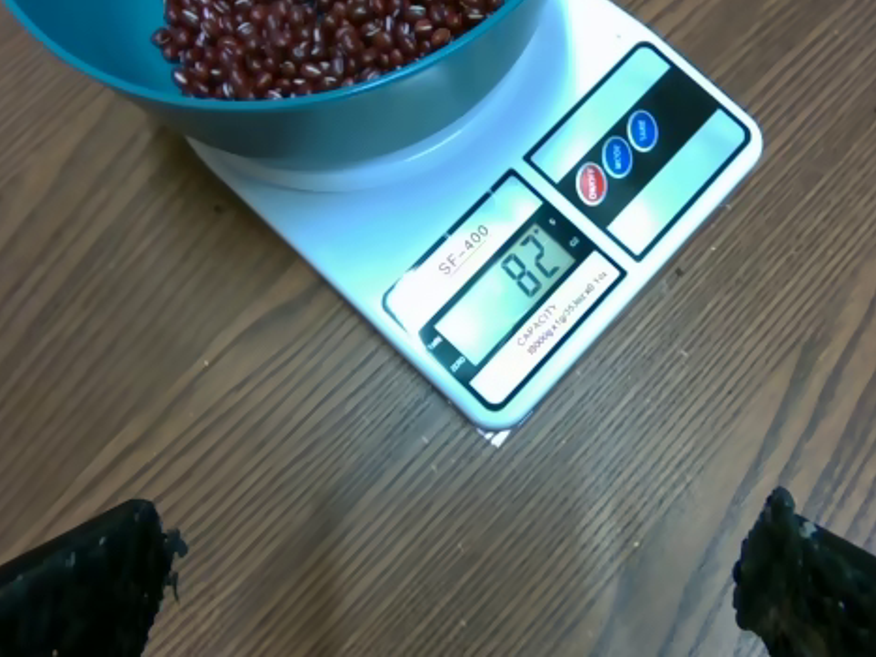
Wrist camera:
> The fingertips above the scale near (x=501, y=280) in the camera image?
no
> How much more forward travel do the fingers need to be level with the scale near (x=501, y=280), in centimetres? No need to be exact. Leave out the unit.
12
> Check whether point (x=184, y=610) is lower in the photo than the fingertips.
yes
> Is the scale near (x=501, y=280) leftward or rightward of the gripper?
right
